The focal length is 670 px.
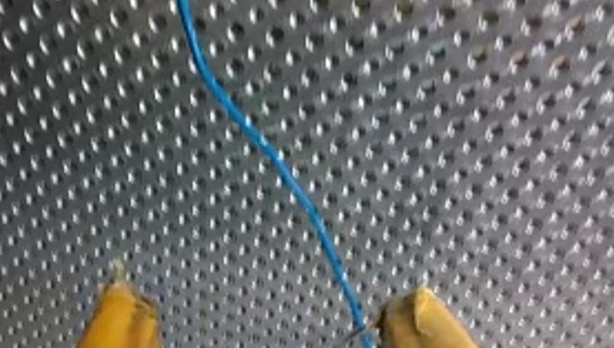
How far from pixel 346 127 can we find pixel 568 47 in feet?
0.375

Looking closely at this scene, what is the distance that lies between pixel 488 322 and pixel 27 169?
1.045 feet

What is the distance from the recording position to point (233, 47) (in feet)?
1.135

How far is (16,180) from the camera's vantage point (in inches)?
16.42

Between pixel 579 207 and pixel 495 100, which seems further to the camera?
pixel 579 207

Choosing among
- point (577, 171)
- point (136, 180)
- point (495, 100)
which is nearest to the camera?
point (495, 100)

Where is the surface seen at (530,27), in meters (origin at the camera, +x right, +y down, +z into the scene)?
(0.106, -0.069, 0.331)

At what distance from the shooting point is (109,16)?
33.9cm

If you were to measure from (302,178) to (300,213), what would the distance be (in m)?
0.029

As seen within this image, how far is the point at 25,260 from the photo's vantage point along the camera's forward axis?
457 millimetres

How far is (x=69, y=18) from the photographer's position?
13.46 inches

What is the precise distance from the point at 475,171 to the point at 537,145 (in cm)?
3.5

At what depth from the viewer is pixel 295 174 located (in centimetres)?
39.3

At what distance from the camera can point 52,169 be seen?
40.4 cm

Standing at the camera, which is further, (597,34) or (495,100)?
(495,100)

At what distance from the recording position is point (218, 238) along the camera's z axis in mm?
429

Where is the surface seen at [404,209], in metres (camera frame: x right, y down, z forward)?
(0.058, 0.021, 0.404)

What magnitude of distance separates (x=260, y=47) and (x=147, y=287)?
0.208 m

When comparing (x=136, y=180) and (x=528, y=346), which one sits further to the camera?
(x=528, y=346)

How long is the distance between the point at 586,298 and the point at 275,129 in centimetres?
23.1

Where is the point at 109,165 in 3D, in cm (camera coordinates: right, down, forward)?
(-12.0, -0.6, 40.0)

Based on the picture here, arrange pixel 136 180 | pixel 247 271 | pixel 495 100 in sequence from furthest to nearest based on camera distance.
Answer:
pixel 247 271, pixel 136 180, pixel 495 100

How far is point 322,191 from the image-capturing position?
0.399 meters
